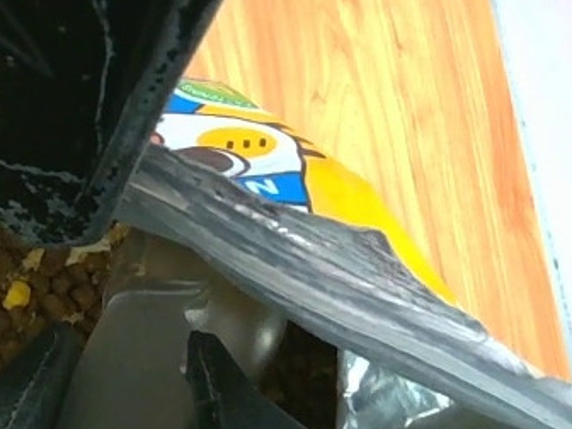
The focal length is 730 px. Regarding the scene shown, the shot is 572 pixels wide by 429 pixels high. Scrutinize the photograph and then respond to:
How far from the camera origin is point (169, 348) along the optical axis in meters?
0.132

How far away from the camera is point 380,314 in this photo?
111 millimetres

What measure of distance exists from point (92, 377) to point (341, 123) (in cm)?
39.2

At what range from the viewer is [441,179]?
0.525 meters

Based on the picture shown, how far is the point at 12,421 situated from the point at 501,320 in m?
0.458

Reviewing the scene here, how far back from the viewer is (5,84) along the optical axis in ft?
0.199

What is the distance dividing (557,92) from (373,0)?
15.1cm

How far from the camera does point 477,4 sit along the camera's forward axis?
0.597 meters

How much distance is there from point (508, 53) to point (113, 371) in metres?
0.537

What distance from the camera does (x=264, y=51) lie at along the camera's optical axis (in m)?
0.486

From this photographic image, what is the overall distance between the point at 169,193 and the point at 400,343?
43mm

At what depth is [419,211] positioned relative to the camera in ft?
1.664

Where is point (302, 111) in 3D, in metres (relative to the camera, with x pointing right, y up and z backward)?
(0.008, 0.066, -0.485)

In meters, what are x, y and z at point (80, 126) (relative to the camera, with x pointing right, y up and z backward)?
(-0.019, 0.008, -0.065)

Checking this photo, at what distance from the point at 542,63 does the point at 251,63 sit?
239 mm

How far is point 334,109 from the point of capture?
499mm

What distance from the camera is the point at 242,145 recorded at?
203 millimetres

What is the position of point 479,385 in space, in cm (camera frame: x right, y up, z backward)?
(3.1, -2.8, -12.5)
